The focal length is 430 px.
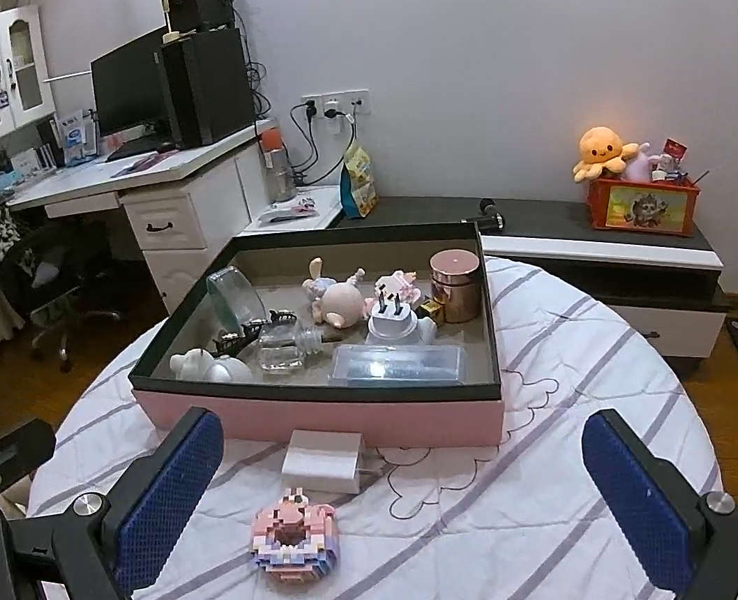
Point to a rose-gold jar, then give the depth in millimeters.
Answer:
(455,286), 365 millimeters

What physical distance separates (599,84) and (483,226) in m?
0.600

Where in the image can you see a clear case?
(402, 365)

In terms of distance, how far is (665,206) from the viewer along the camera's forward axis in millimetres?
1006

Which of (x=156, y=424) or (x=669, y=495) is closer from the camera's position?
(x=669, y=495)

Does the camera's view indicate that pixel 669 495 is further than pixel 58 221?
No

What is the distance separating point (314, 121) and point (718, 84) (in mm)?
1397

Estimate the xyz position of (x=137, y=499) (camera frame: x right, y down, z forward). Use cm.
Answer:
(-4.6, 3.9, 7.0)

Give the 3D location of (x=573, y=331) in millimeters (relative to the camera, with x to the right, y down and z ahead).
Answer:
(179, 29, 348)

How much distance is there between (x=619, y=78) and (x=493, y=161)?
1.673 ft

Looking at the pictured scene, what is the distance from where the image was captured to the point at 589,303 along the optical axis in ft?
1.243

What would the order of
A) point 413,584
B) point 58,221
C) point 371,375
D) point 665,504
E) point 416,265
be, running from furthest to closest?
point 58,221
point 416,265
point 371,375
point 413,584
point 665,504

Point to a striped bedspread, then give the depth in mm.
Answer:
[478,546], 214 mm

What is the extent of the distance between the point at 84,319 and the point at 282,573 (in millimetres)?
2176

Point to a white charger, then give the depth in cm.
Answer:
(323, 462), 26.3 cm

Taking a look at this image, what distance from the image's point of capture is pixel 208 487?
272 mm

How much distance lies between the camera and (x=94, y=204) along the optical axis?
1233 mm

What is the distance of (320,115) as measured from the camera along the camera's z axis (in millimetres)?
1402

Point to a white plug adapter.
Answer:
(393, 321)

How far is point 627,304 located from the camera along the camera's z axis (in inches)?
40.65

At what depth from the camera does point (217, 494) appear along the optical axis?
26.7 cm

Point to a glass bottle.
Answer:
(283, 349)

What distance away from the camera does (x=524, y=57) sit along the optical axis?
3.612 ft
